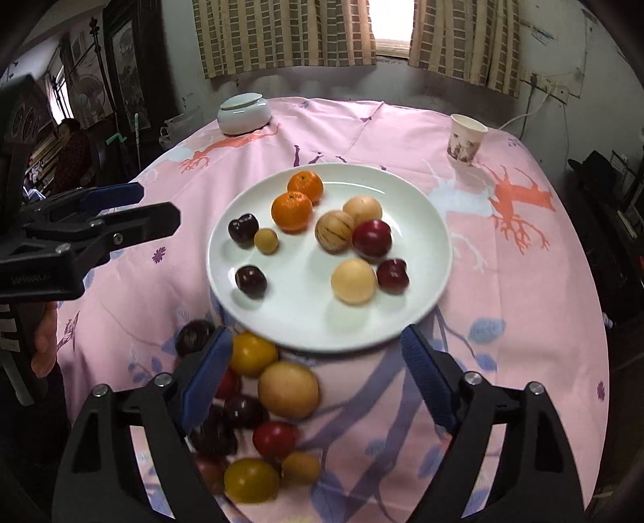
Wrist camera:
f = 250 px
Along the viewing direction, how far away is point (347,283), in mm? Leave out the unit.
206
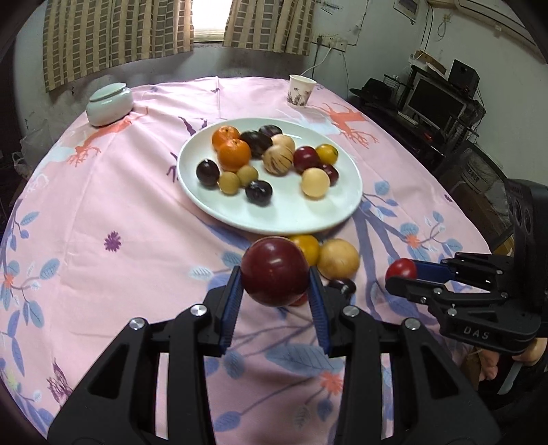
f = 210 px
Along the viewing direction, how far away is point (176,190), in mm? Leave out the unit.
253
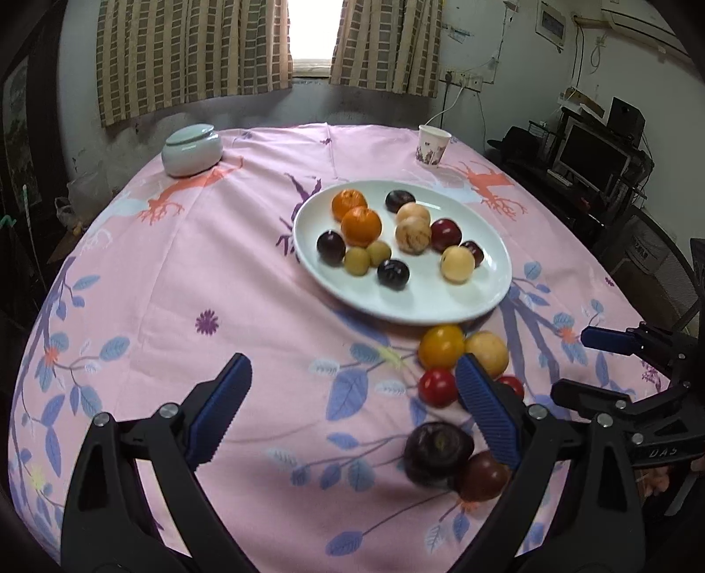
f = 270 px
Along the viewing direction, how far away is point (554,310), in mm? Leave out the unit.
272
